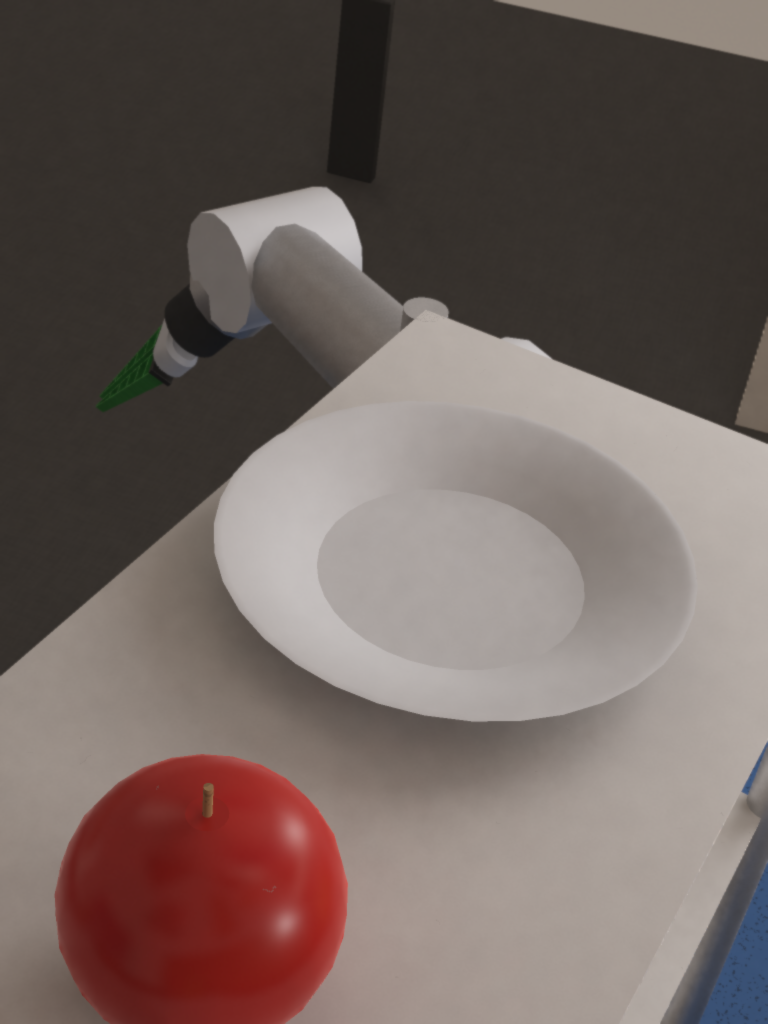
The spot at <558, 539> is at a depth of 57.9 cm.
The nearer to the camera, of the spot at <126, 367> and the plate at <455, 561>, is the plate at <455, 561>.
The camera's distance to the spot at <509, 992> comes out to 42.7 cm.
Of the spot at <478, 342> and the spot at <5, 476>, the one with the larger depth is the spot at <5, 476>.
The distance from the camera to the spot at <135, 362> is 145.1 cm.
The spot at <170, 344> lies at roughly 137.0 cm from the camera.
